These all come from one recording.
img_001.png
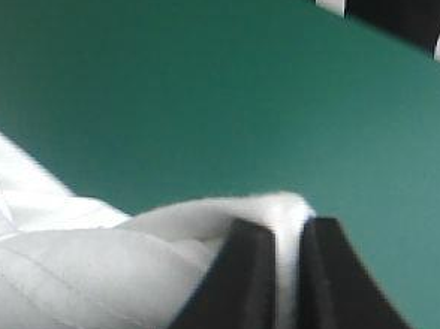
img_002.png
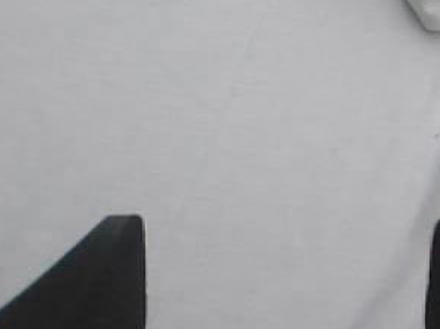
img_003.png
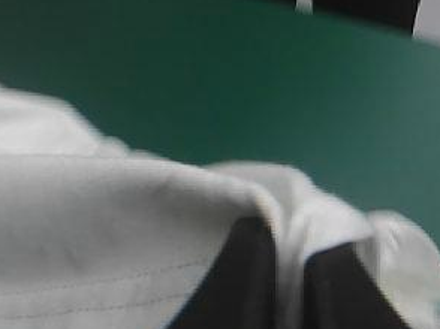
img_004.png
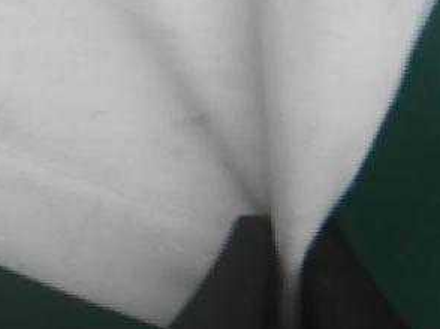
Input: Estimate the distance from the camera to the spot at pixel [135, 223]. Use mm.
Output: 149 mm
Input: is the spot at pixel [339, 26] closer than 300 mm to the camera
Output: Yes
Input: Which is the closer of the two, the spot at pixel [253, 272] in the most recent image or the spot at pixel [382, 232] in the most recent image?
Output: The spot at pixel [253, 272] in the most recent image
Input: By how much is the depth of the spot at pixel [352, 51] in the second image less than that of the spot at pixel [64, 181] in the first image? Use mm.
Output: 182 mm
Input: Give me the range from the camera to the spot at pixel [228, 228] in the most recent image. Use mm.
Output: 146 mm
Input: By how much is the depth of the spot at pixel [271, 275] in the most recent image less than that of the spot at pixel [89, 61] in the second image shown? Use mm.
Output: 334 mm
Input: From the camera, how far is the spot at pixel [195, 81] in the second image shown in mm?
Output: 418 mm
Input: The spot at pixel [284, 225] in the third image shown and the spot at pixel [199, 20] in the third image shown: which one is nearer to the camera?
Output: The spot at pixel [284, 225] in the third image shown
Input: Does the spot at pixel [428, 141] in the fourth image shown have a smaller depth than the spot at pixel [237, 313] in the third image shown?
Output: No
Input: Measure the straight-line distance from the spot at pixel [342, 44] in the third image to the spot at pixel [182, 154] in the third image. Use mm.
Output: 186 mm
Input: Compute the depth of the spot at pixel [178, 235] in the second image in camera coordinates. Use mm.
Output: 396 mm
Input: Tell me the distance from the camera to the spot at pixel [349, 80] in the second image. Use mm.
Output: 397 mm
